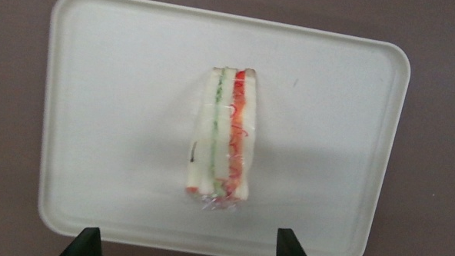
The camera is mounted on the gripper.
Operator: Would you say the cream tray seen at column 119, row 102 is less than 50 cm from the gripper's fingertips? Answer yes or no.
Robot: yes
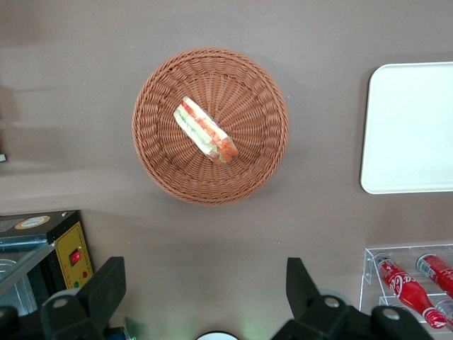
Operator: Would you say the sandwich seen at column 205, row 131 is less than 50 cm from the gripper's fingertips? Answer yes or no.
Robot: yes
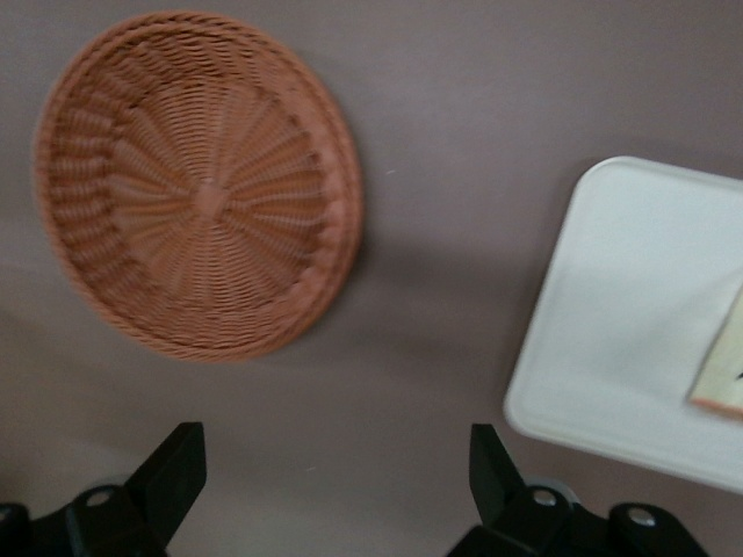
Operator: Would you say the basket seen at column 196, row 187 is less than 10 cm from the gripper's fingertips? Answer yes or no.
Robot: no
